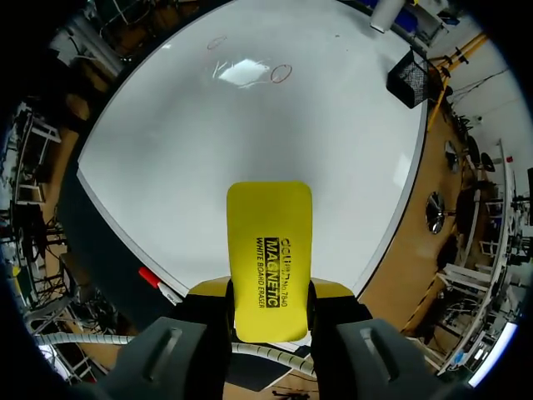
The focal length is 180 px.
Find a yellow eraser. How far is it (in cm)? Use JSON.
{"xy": [269, 212], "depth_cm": 9.3}
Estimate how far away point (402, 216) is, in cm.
22.4
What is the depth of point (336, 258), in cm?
21.2
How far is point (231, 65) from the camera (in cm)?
21.6
